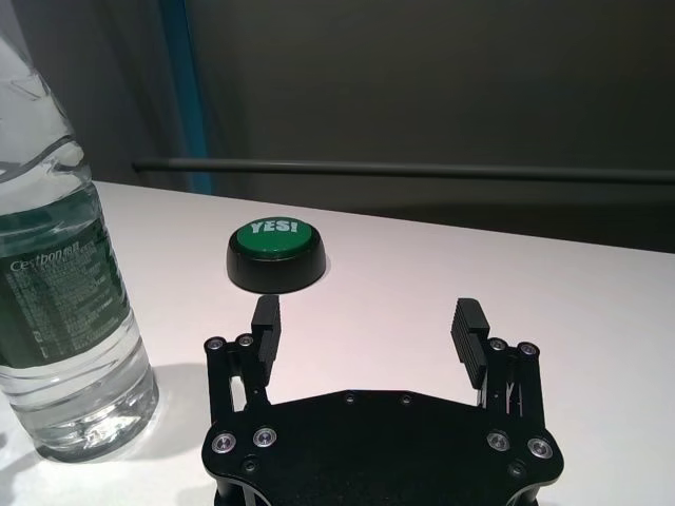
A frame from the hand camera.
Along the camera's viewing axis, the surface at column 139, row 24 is 753 millimetres out.
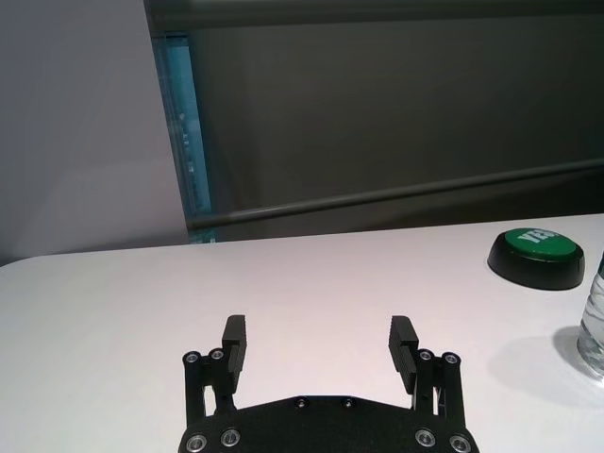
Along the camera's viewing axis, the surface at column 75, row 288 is 410 millimetres out.
